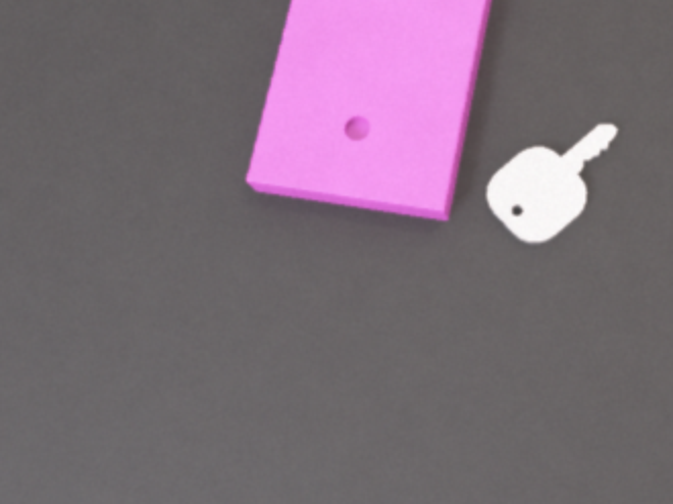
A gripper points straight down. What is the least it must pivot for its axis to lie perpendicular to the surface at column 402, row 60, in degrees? 0
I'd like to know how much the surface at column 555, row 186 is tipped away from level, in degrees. 0
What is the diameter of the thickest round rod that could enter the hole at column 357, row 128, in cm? 0.8
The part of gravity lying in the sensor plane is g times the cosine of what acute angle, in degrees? 71
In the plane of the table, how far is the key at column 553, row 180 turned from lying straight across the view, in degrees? 39
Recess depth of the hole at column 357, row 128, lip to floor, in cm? 0.4
